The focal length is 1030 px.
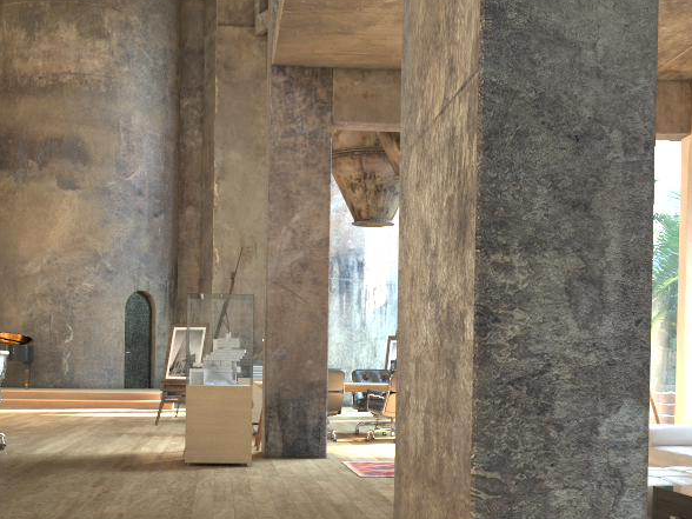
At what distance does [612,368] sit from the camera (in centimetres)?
257

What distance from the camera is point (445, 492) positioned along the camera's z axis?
2.77 meters

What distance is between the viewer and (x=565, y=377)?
2551 mm

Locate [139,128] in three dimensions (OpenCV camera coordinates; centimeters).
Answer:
(-477, -298, 2421)

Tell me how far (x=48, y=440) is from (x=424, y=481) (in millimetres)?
9487

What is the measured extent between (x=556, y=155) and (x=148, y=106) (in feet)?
74.5

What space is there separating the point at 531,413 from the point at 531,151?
2.10ft

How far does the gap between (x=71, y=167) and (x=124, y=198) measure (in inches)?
52.9

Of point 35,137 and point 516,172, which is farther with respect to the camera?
point 35,137

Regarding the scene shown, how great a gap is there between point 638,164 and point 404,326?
1.11m

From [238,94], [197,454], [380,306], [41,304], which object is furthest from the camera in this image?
[380,306]

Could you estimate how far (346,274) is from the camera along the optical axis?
24.0 meters

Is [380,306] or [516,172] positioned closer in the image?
[516,172]

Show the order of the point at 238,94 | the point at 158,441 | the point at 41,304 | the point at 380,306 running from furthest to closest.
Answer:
the point at 380,306 → the point at 41,304 → the point at 238,94 → the point at 158,441

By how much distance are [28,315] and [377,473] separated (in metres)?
16.2

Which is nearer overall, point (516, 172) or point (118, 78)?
point (516, 172)

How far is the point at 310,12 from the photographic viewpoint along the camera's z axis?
29.2 feet

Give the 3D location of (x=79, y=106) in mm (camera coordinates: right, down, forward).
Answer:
(-5988, -3402, 23544)

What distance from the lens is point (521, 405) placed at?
2.53 m

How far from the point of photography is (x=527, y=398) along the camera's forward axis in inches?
99.8

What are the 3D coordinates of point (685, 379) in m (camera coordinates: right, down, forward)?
(3.46, 1.23, 10.66)

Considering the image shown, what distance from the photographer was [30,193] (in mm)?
23273

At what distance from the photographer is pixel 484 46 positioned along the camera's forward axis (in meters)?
2.61
